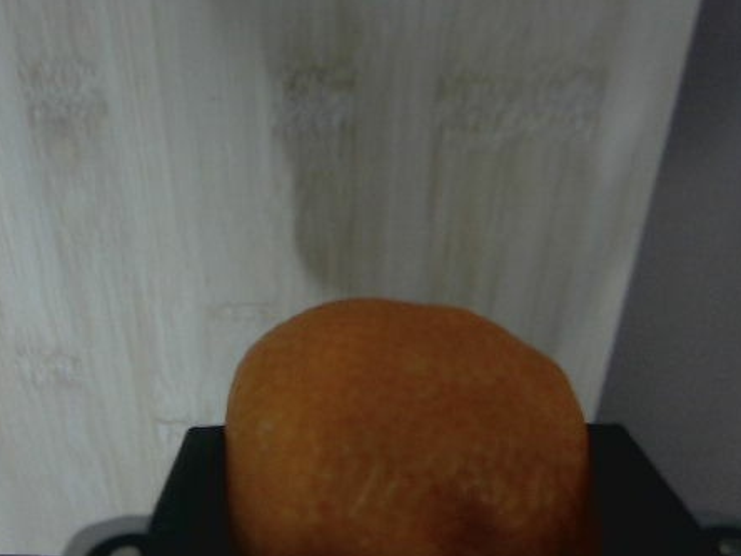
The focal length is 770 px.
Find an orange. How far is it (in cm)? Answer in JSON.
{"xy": [408, 443], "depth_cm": 12.0}
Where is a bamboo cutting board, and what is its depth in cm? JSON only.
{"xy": [186, 62], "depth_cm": 17.2}
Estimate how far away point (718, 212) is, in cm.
20.5
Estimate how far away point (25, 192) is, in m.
0.19
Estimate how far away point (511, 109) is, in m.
0.18
